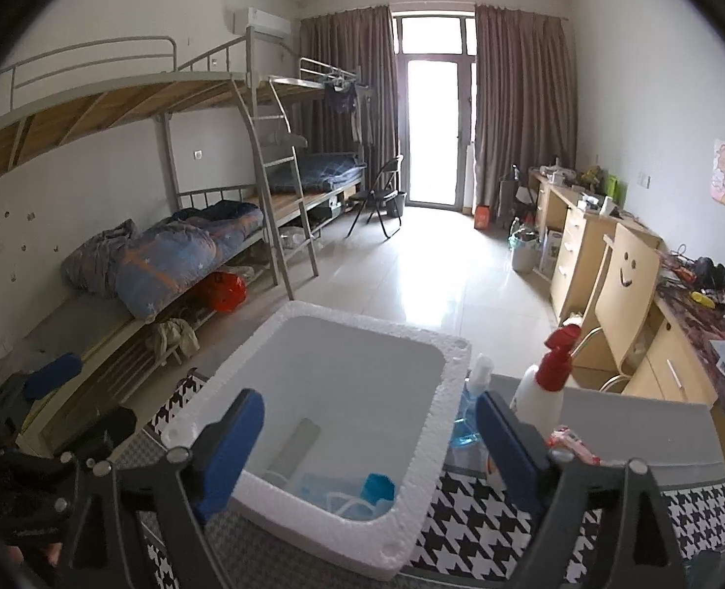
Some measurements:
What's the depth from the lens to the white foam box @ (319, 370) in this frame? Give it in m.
about 0.28 m
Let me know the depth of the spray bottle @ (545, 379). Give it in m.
about 0.19 m
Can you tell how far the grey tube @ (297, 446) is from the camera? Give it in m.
about 0.29 m
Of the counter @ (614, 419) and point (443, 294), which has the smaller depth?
the counter @ (614, 419)
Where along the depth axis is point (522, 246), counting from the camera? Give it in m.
about 2.15 m
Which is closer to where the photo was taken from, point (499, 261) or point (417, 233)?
point (499, 261)
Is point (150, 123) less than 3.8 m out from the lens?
yes
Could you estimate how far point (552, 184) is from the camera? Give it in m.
about 1.98 m
